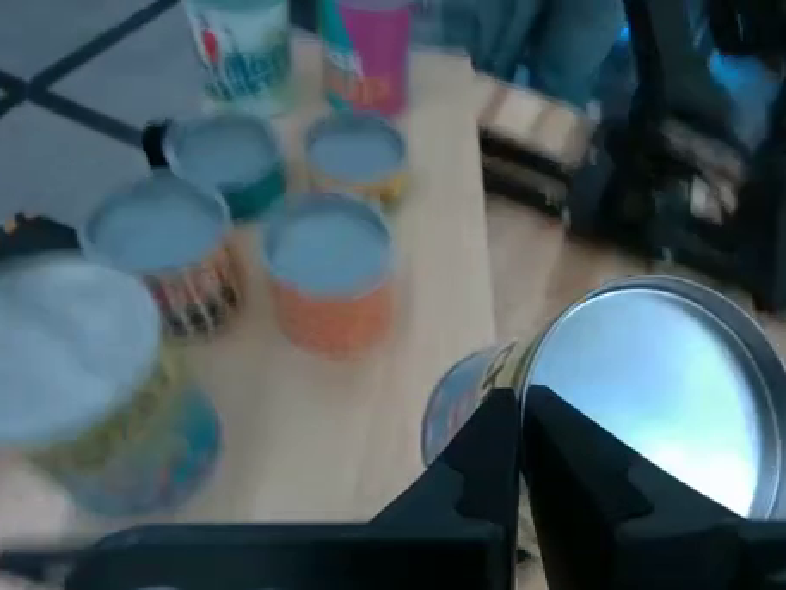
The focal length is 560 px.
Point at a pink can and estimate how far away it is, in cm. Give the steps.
Location: (365, 71)
Opposite edges: (325, 57), (408, 57)
Span in pixels = 408 - 325 = 83 px
Actual span ≈ 5.5 cm
Depth = focal length × actual span / span in pixels = 560 × 5.5 / 83 = 37.1 cm
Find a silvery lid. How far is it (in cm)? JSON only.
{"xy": [36, 343], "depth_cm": 17.1}
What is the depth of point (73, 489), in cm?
19.1
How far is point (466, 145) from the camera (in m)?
0.401
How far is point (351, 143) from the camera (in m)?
0.351
